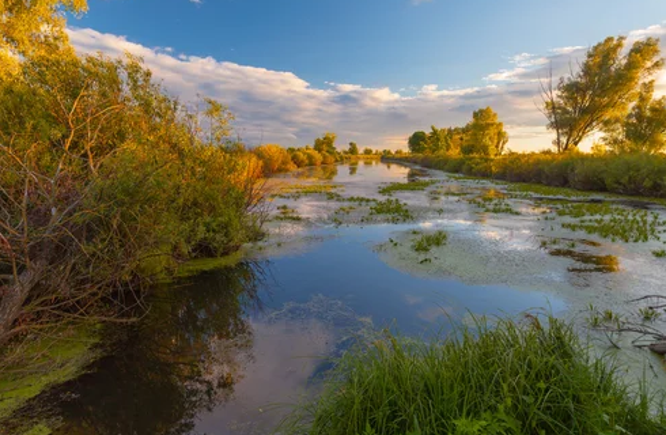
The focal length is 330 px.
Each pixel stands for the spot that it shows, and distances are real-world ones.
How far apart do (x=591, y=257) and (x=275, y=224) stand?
37.6 ft

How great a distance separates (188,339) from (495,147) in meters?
66.6

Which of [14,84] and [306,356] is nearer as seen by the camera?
[306,356]

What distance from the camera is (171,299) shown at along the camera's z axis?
753 cm

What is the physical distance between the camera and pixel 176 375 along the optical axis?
4864 mm

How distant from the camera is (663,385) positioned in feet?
11.9

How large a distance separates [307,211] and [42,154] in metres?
12.0

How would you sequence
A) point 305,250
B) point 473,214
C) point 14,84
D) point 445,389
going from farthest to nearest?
point 473,214
point 305,250
point 14,84
point 445,389

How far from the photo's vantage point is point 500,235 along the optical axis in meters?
11.7

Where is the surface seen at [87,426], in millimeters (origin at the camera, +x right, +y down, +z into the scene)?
(-2676, 2291, 4010)

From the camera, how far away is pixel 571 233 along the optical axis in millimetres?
11635

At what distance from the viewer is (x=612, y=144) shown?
38.3 metres

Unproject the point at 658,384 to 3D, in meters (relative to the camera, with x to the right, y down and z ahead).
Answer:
(3.87, 1.97, 3.65)

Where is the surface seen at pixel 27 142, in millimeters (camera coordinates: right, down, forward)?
(-5309, -1352, 6250)

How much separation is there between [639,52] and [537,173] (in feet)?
61.7

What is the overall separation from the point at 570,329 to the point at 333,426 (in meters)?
2.69

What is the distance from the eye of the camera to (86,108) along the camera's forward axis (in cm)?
717

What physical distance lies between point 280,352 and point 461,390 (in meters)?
3.21

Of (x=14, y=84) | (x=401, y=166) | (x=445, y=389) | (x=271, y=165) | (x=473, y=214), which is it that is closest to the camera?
(x=445, y=389)

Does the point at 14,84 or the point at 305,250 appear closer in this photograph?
the point at 14,84

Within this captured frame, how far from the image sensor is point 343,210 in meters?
17.7

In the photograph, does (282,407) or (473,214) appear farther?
(473,214)

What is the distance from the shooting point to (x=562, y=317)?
5609mm
